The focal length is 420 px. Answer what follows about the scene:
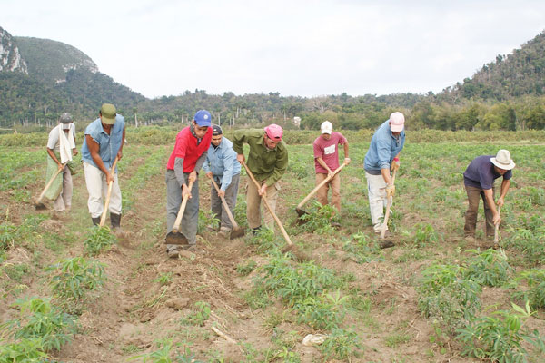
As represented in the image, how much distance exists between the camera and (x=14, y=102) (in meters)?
73.8

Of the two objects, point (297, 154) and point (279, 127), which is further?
point (297, 154)

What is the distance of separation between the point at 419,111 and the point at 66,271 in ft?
173

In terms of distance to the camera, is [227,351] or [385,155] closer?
[227,351]

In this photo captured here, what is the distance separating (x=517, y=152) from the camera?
648 inches

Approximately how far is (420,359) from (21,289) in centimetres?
406

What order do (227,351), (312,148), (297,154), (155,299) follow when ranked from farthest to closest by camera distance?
1. (312,148)
2. (297,154)
3. (155,299)
4. (227,351)

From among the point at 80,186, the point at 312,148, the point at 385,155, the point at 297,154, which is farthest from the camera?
the point at 312,148

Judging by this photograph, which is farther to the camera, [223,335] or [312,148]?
[312,148]

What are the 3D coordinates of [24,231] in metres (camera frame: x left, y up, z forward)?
(3.48, -0.71, 5.97)

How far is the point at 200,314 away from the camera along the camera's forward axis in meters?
3.76

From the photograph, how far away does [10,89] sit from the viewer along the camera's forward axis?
76125mm

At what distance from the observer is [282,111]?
2876 inches

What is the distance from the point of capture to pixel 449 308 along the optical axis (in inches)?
140

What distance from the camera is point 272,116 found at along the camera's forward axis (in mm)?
74188

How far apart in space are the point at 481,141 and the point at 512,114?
1551 centimetres

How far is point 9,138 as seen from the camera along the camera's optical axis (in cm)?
3064

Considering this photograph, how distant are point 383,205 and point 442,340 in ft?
12.3

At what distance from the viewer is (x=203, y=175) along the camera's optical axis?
14680mm

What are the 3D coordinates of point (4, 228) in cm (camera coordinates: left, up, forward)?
(355, -62, 563)

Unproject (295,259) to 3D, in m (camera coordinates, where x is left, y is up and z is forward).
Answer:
(-0.29, -0.98, 5.34)

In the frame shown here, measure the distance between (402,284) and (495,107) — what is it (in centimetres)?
4758

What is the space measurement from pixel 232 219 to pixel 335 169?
219 cm
